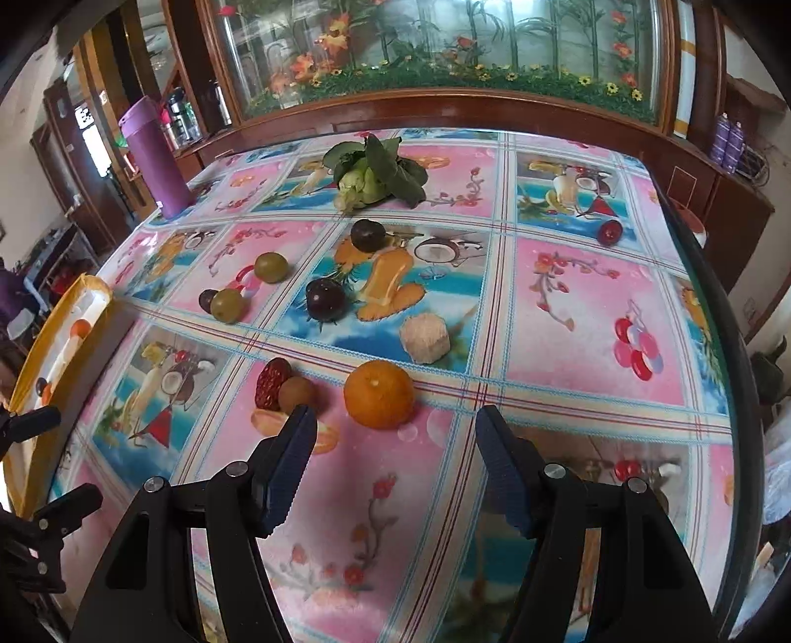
Question: Does a leftward nudge carry the red fruit at (276, 371) away from the centre or toward the centre of the image?
Answer: away from the centre

Question: Suppose the orange at (377, 391) is centered in the frame; which way should the camera turn to center the purple bottle at (171, 197) instead, right or left?
Answer: left

Question: One statement says the purple bottle at (171, 197) is right of the image centre; another says it is left. Which should be rejected, the second or the first?
Answer: the first

